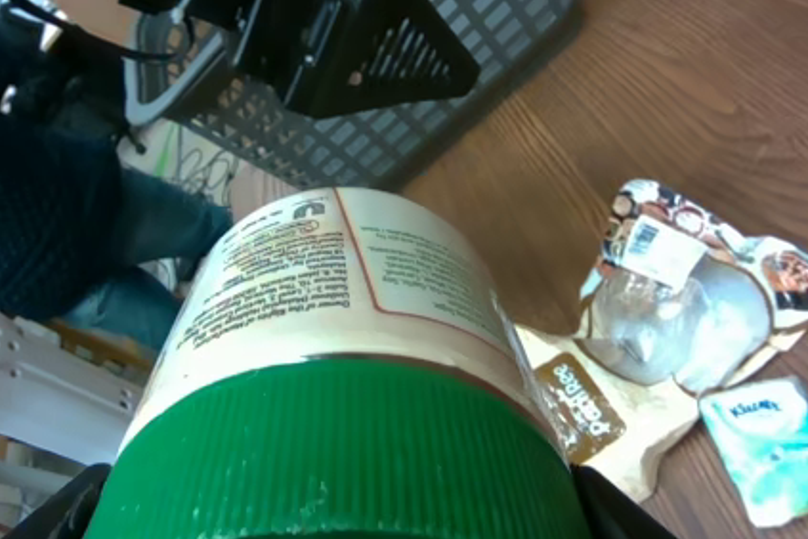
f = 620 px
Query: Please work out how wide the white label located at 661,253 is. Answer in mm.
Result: 48 mm
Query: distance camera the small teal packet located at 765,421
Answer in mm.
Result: 348 mm
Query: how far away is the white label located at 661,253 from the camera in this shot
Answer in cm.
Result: 42.4 cm
